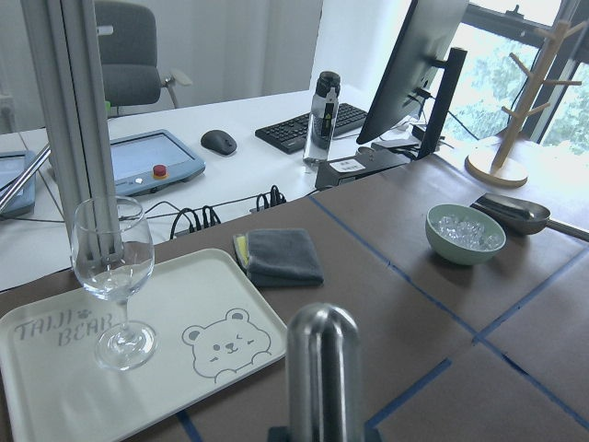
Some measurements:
pixel (x=525, y=266) distance from viewpoint: 30.1 inches
pixel (x=102, y=184) z distance from camera: 21.0 inches
depth reading for pixel (x=164, y=204): 36.6 inches
pixel (x=295, y=270) distance to camera: 25.4 inches
Euclidean distance pixel (x=164, y=204) to pixel (x=525, y=266): 28.6 inches
camera depth of pixel (x=273, y=131): 50.4 inches
pixel (x=283, y=180) depth: 42.9 inches
pixel (x=346, y=190) z-depth: 35.1 inches
